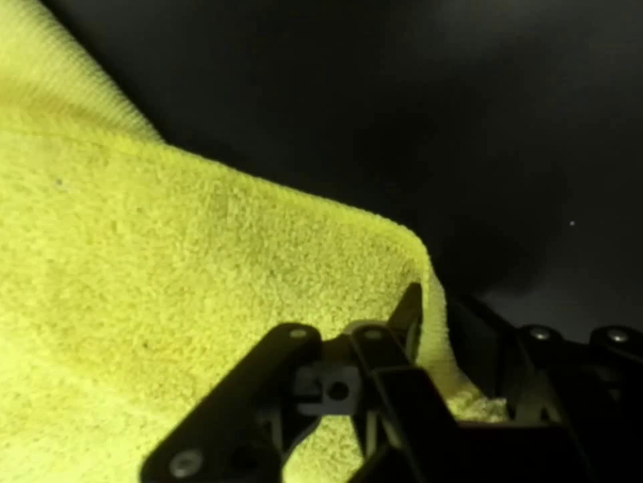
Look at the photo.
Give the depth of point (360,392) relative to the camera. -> ~11.5 centimetres
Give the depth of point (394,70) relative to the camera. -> ~14.8 centimetres
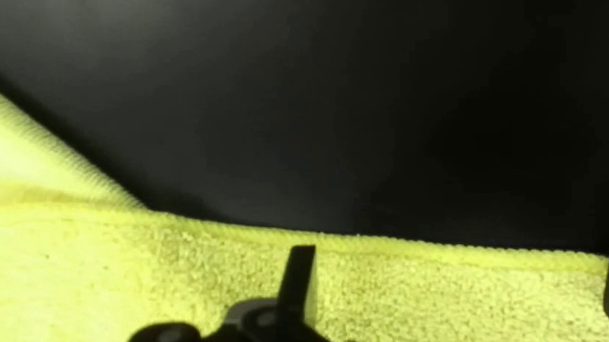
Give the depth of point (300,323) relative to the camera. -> ~11.3 centimetres
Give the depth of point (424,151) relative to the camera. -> ~16.6 centimetres
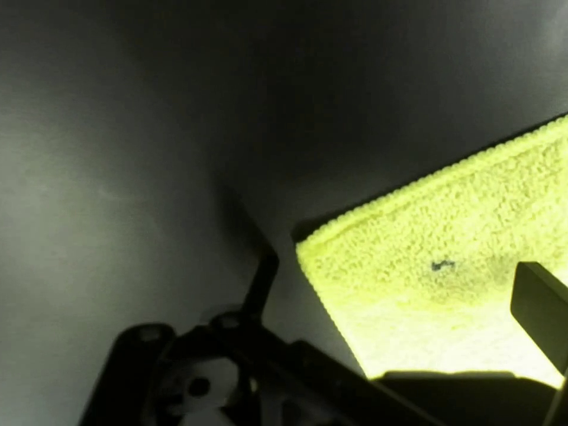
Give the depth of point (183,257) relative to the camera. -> ~15.4 centimetres
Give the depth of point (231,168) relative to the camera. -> ~14.0 centimetres
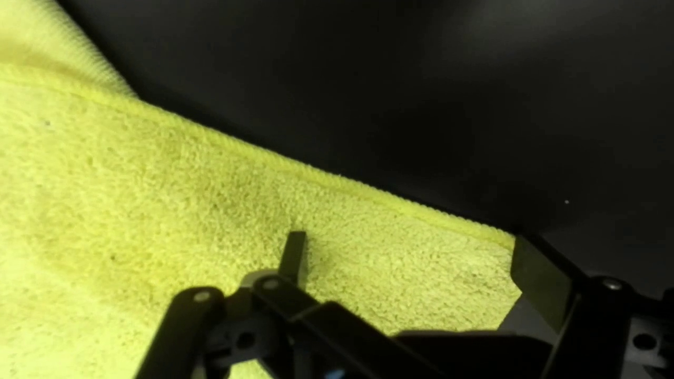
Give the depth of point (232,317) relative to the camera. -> ~10.9 centimetres
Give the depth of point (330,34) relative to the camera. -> ~14.1 centimetres
